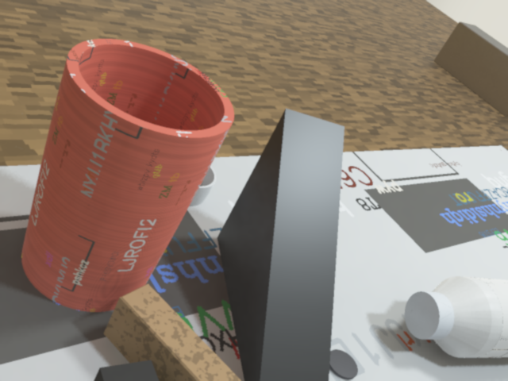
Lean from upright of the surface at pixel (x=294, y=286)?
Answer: About 53 degrees
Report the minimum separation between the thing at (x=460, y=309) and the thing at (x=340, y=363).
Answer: About 5.0 cm
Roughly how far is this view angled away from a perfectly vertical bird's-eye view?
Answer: About 59 degrees
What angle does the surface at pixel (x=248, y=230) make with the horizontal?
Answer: About 90 degrees
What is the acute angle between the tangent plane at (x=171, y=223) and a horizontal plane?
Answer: About 87 degrees
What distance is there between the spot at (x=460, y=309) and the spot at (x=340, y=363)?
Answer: About 8.8 cm
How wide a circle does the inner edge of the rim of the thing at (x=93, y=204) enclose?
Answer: About 6.9 cm
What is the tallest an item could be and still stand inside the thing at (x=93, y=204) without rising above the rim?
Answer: About 11.3 cm
